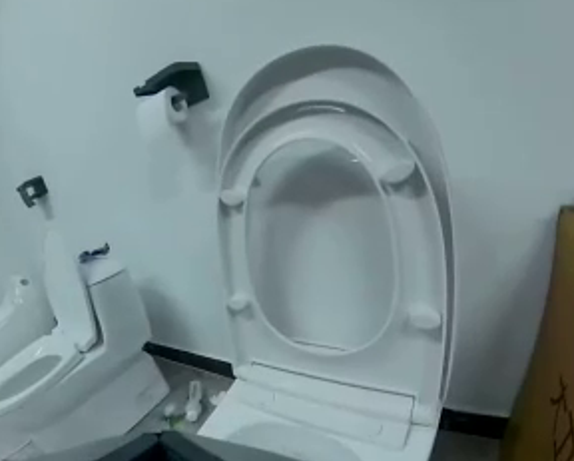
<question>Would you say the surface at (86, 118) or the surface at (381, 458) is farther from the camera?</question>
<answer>The surface at (86, 118)</answer>
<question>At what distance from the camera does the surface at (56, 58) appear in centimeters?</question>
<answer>91.6 cm</answer>
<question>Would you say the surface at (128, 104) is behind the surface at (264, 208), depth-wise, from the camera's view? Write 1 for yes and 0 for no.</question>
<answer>1</answer>
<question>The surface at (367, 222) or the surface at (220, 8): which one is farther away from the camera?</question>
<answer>The surface at (220, 8)</answer>
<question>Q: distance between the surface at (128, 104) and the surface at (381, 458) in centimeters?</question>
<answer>111.4 cm</answer>
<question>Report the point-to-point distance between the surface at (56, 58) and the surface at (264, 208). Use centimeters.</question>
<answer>111.8 cm</answer>
